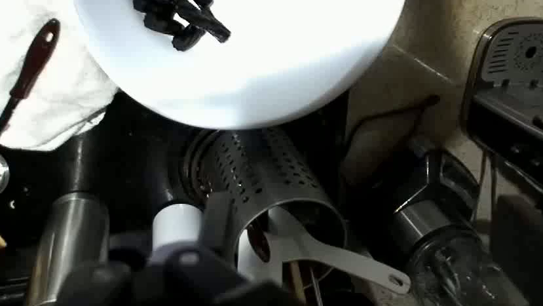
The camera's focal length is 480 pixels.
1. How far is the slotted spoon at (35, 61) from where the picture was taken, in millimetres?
Close to 464 millimetres.
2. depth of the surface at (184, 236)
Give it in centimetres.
Approximately 60 centimetres.
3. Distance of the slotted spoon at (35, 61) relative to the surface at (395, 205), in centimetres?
Around 50 centimetres.
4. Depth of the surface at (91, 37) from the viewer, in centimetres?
The camera is 41 centimetres from the surface at (91, 37).
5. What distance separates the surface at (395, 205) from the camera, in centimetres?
Its depth is about 70 centimetres.
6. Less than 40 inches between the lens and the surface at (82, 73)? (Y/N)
Y
